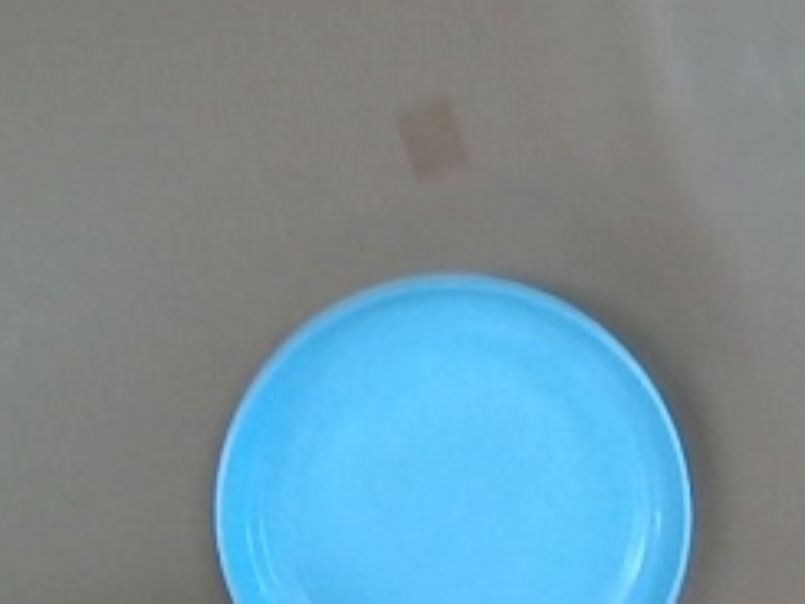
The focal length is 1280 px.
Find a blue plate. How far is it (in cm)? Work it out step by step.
Pixel: (451, 510)
Edges: (215, 513), (694, 513)
Size in pixels = 694 - 215 = 479 px
Actual size ≈ 20.0 cm
Distance = focal length · actual size / size in pixels = 1280 · 20.0 / 479 = 53.4 cm
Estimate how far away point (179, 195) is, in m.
0.543
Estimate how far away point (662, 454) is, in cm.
53.4
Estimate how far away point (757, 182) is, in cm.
54.0
